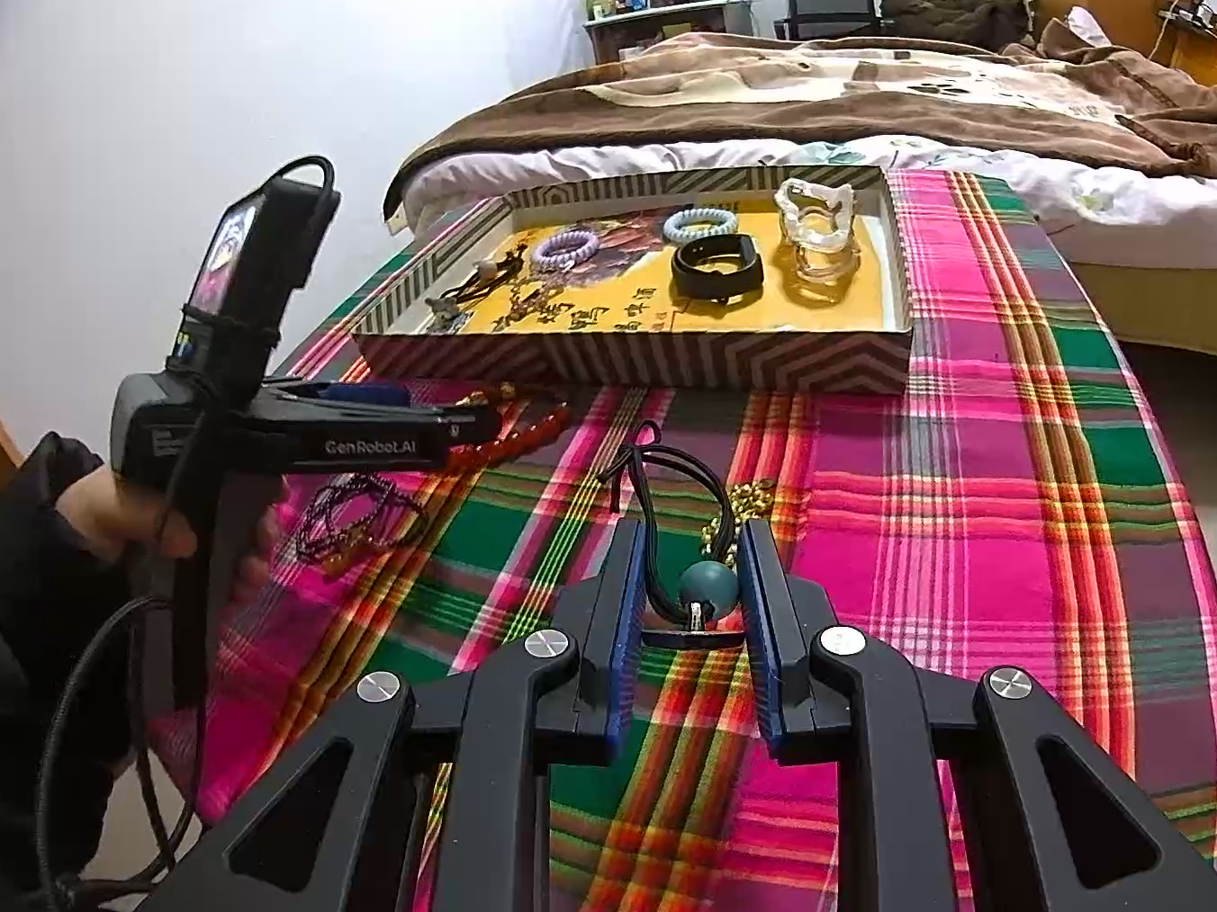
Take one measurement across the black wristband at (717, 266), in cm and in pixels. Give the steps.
True size ≈ 5.2 cm
Opposite edges: (672, 278), (759, 257)
Apparent size = √((759 − 672)² + (278 − 257)²) = 89 px
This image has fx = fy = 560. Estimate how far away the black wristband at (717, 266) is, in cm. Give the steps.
Depth = focal length × true size ÷ apparent size = 560 × 5.2 ÷ 89 = 32.7 cm
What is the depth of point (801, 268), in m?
0.31
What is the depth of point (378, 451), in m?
0.17
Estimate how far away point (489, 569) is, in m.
0.20
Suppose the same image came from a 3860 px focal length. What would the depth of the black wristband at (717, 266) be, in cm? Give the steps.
Depth = focal length × true size ÷ apparent size = 3860 × 5.2 ÷ 89 = 225.5 cm
